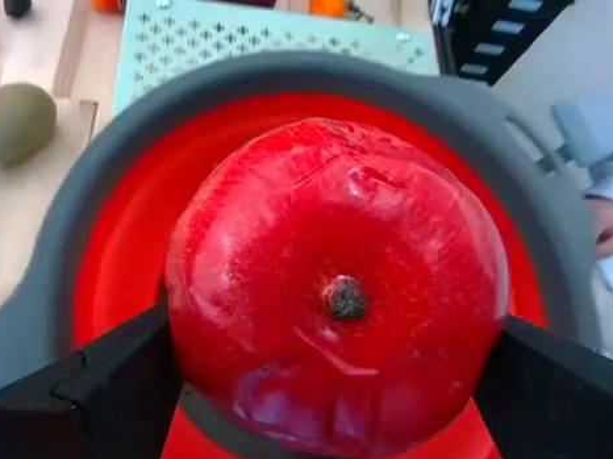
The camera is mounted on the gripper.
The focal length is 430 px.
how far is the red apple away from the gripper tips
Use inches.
~1.4 inches
